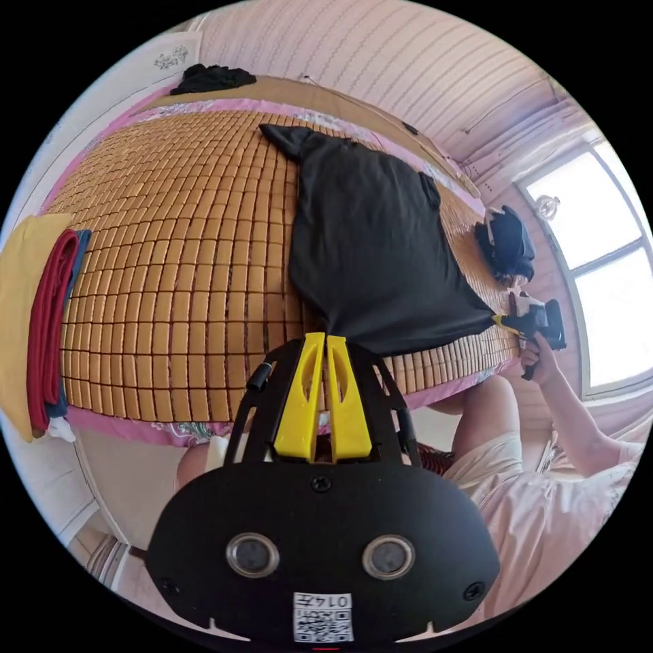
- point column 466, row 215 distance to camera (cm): 66.7
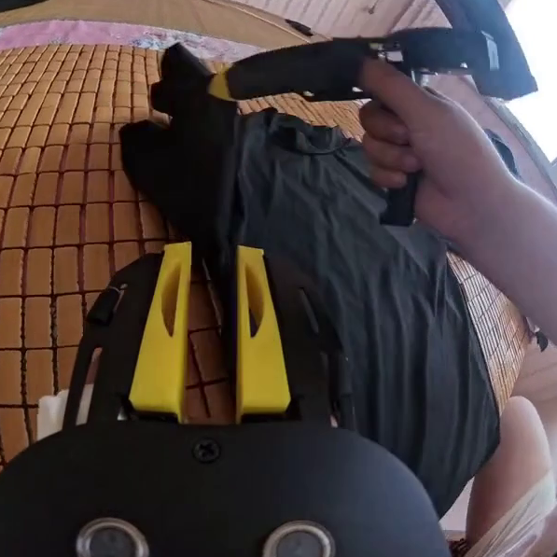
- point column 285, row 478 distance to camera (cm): 4.7
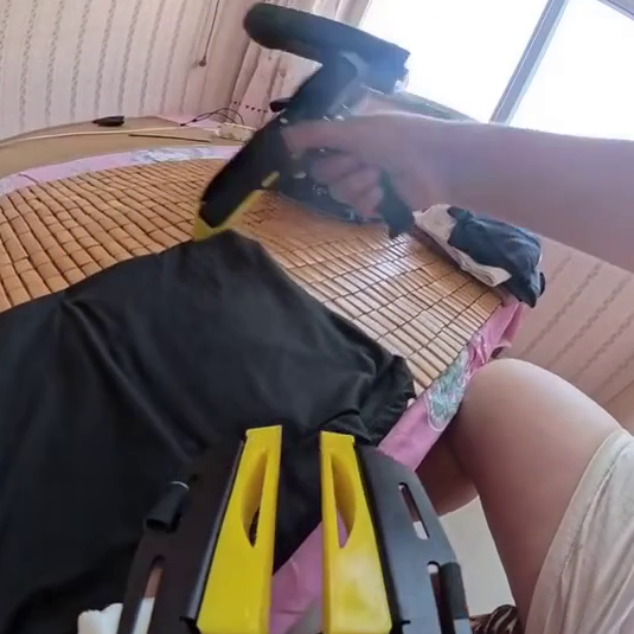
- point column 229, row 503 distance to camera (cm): 7.6
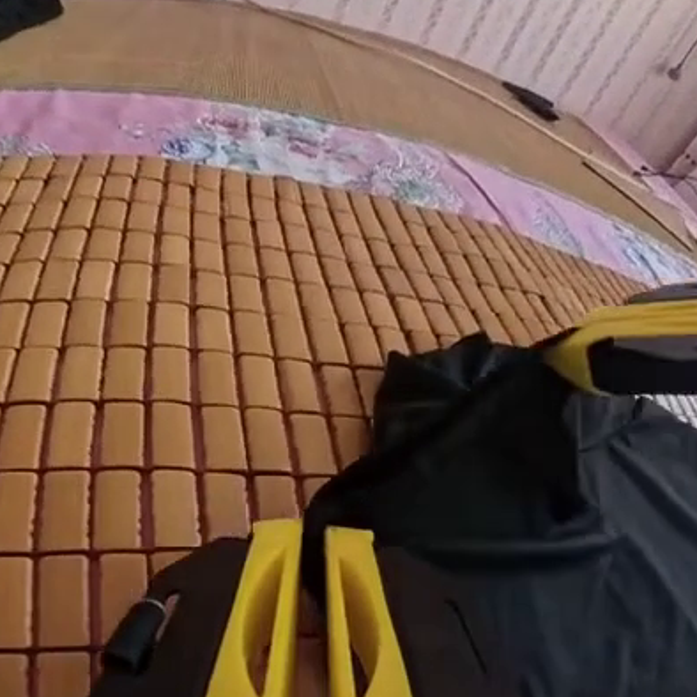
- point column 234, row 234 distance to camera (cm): 37.3
